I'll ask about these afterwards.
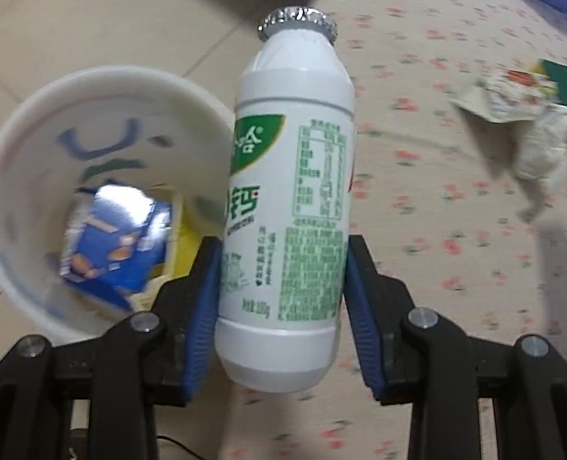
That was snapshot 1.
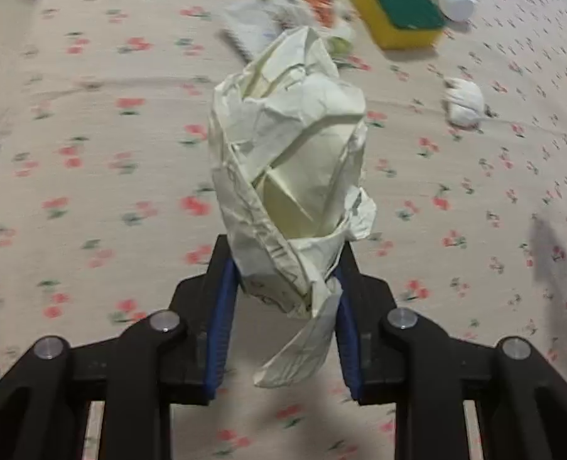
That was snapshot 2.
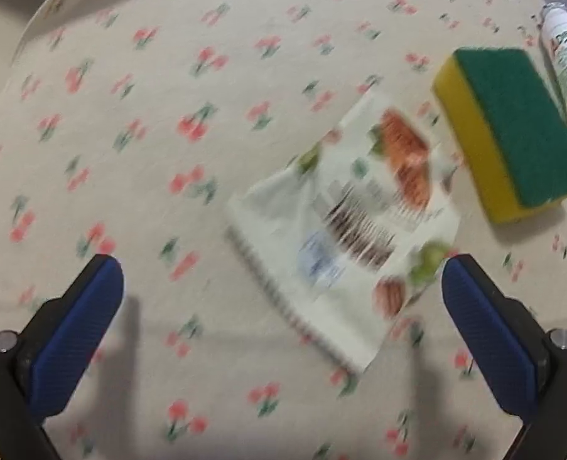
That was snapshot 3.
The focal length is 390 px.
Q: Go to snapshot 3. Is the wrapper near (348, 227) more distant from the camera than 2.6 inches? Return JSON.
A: {"value": true}
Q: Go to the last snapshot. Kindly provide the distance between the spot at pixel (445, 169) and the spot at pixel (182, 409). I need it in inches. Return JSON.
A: {"value_in": 5.7}
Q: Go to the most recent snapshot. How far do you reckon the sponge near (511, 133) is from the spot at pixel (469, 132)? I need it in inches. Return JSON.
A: {"value_in": 0.9}
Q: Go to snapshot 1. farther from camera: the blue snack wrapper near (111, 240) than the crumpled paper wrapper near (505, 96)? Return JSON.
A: {"value": true}
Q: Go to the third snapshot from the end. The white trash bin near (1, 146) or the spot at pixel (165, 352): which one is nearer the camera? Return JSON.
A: {"value": "spot at pixel (165, 352)"}
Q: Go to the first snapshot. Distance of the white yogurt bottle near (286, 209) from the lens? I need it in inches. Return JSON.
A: {"value_in": 4.0}
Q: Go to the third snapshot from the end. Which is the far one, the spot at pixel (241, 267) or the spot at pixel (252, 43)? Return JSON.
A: {"value": "spot at pixel (252, 43)"}
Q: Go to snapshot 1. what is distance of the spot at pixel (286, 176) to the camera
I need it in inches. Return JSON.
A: {"value_in": 4.0}
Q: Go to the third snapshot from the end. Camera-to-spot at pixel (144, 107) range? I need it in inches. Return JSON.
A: {"value_in": 10.6}
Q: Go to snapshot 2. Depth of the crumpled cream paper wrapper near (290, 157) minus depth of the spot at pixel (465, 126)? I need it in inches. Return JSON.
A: {"value_in": -6.7}
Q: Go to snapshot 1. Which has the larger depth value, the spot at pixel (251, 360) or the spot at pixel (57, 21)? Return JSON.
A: {"value": "spot at pixel (57, 21)"}
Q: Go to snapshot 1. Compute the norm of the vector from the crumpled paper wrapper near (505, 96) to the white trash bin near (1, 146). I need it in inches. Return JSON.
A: {"value_in": 14.3}
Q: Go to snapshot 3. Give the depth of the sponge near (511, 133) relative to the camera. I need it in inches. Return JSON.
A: {"value_in": 5.9}
